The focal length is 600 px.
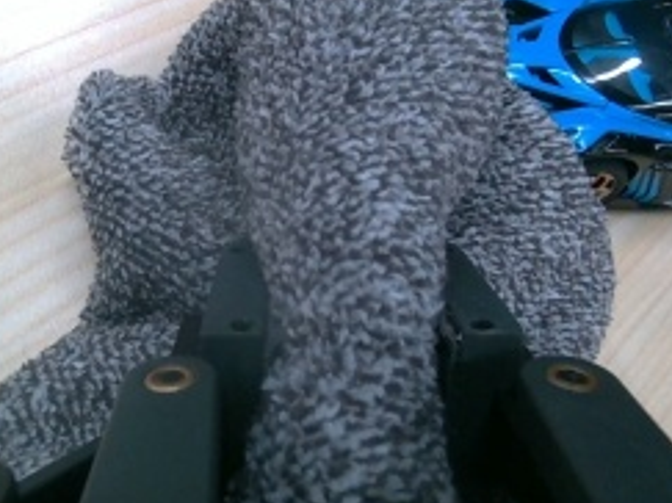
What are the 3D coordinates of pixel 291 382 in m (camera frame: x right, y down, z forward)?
(-0.005, 0.015, 0.069)

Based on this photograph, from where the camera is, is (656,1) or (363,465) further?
(656,1)

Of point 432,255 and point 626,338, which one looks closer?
point 432,255

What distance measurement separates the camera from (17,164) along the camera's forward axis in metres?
0.129

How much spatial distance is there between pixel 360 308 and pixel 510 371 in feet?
0.062

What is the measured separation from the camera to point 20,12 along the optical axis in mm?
148

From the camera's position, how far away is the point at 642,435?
0.060 metres

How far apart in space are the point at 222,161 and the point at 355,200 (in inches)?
1.41

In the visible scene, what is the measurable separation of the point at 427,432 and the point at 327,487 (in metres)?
0.013

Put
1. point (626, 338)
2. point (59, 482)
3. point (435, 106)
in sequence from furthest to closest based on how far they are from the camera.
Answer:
point (626, 338) → point (435, 106) → point (59, 482)

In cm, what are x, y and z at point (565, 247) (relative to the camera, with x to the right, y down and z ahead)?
(3.6, -0.1, 9.9)

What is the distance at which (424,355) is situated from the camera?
0.070 metres

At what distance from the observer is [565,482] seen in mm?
57

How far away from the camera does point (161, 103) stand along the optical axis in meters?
0.110

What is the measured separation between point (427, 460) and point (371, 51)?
53mm

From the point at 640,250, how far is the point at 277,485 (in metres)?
0.129

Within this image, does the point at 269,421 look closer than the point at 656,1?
Yes

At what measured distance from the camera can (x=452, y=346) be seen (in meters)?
0.071

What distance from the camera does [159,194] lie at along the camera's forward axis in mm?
96

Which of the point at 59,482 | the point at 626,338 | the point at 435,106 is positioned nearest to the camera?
the point at 59,482

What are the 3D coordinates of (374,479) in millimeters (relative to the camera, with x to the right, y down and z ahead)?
(4, 24, 63)

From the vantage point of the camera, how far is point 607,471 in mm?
56

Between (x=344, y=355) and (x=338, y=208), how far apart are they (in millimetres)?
19
